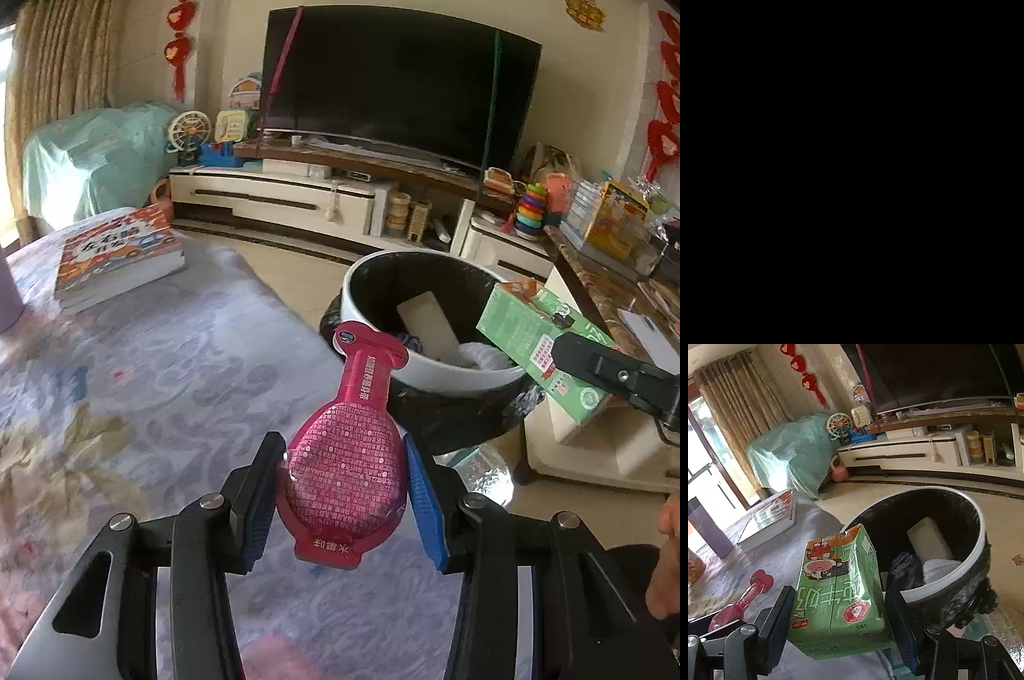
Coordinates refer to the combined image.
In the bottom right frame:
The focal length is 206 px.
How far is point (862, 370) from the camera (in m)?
1.057
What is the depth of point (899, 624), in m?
0.084
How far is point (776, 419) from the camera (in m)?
2.022
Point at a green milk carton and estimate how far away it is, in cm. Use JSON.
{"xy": [839, 595], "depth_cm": 10.3}
